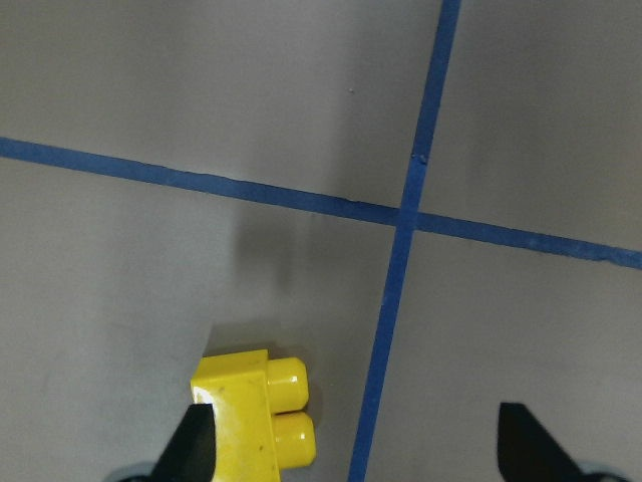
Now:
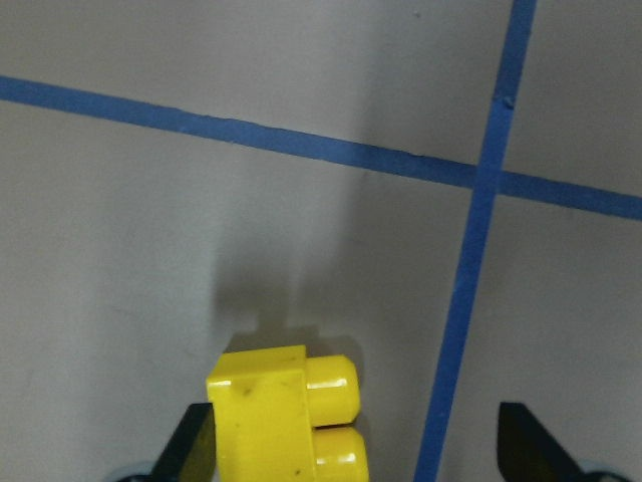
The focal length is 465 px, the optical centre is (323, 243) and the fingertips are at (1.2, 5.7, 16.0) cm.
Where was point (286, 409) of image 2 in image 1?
[251, 401]
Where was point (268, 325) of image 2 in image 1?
[236, 333]
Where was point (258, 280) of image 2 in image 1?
[229, 299]
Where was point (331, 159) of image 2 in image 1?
[286, 204]
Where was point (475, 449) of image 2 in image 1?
[401, 427]
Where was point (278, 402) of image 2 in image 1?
[246, 396]
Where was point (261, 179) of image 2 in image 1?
[231, 221]
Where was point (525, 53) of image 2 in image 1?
[435, 122]
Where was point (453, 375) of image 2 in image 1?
[382, 369]
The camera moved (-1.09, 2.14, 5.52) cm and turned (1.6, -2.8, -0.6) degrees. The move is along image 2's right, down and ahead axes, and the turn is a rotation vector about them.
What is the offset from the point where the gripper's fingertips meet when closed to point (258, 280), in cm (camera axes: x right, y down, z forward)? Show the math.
Match in image 1: (229, 299)
Lens distortion: small
Without the rotation = (229, 299) rotated by (-1.6, 2.8, 0.6) degrees = (251, 311)
Disparity in y = 311 - 280 = 31 px
Pixels from centre = 311 - 243 = 68 px
Depth = (focal length * move down - pixels from centre * move ahead) / disparity = (465 * 2.14 - 68 * 5.52) / 31 = (995.1 - 375.36) / 31 = 619.74 / 31 = 20.0 cm
Right of the camera = (x - centre x) * depth / focal length = (258 - 323) * 20.0 / 465 = -2.8 cm
Down from the camera = (y - centre y) * depth / focal length = (280 - 243) * 20.0 / 465 = 1.6 cm
From the fingertips = (right, down, depth) - fingertips = (-2.8, 1.6, 20.0) - (1.2, 5.7, 16.0) = (-4.0, -4.1, 4.0) cm
Between the fingers? no
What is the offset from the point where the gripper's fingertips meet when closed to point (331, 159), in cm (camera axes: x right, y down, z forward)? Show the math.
Match in image 1: (286, 204)
Lens distortion: small
Without the rotation = (286, 204) rotated by (-1.6, 2.8, 0.6) degrees = (309, 217)
Disparity in y = 217 - 159 = 58 px
Pixels from centre = 217 - 243 = -26 px
Depth = (focal length * move down - pixels from centre * move ahead) / disparity = (465 * 2.14 - (-26) * 5.52) / 58 = (995.1 - (-143.52)) / 58 = 1138.62 / 58 = 19.6 cm
Right of the camera = (x - centre x) * depth / focal length = (331 - 323) * 19.6 / 465 = 0.3 cm
Down from the camera = (y - centre y) * depth / focal length = (159 - 243) * 19.6 / 465 = -3.5 cm
From the fingertips = (right, down, depth) - fingertips = (0.3, -3.5, 19.6) - (1.2, 5.7, 16.0) = (-0.9, -9.2, 3.6) cm
Between the fingers? no
